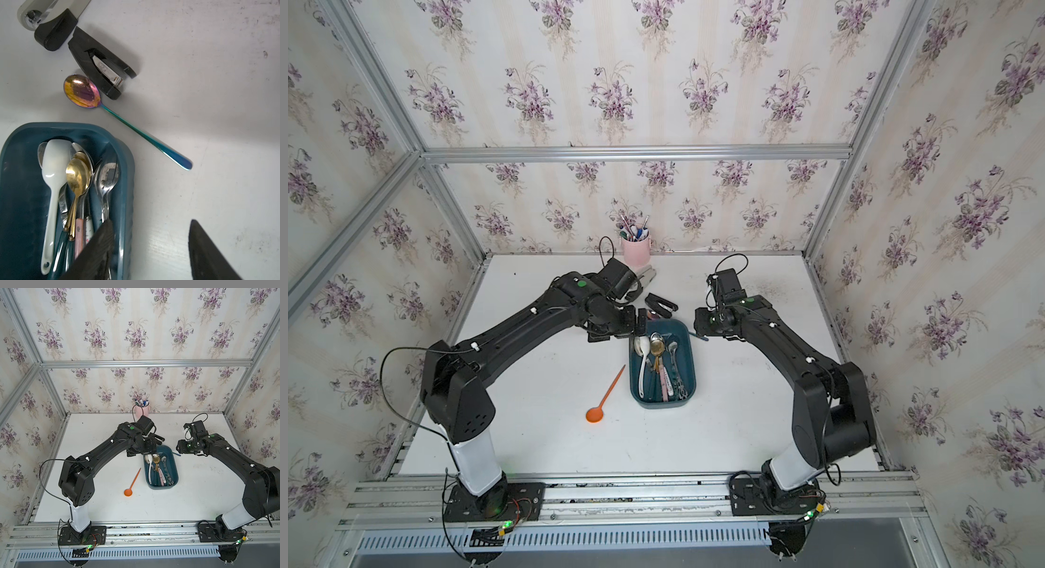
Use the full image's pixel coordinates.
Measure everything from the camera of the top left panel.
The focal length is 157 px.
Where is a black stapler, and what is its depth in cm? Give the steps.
Location: (101, 63)
Opposite edges: (68, 42), (121, 84)
Span in the image = √((121 − 68)² + (84 − 42)²) = 68 px
Actual span ≈ 9.4 cm
Depth = focal length × actual span ÷ span in the image = 157 × 9.4 ÷ 68 = 21.7 cm
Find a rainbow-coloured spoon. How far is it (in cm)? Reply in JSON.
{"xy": [81, 91], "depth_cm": 21.9}
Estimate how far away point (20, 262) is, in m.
0.218
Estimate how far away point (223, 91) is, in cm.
19.6
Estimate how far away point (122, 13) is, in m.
0.230
